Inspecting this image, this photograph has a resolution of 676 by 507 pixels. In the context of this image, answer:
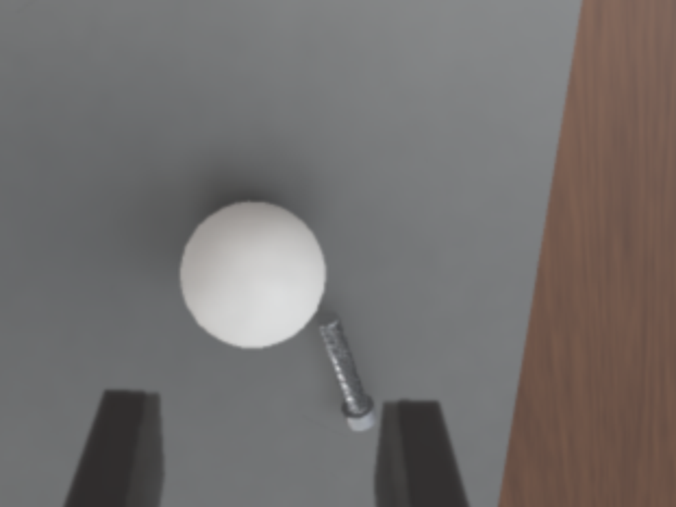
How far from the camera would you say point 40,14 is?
324 mm

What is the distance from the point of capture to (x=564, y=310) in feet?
1.371

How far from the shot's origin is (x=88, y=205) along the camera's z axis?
0.378 m

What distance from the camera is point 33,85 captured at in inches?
13.48

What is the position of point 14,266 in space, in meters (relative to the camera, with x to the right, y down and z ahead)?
(-0.142, 0.006, 0.397)

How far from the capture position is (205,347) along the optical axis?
1.405 feet

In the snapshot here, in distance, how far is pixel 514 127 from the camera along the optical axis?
359 mm

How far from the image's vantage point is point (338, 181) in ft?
1.224

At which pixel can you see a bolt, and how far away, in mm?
(346,375), 424 mm

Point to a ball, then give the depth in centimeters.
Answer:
(253, 275), 33.7 centimeters

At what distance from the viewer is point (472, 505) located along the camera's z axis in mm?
500
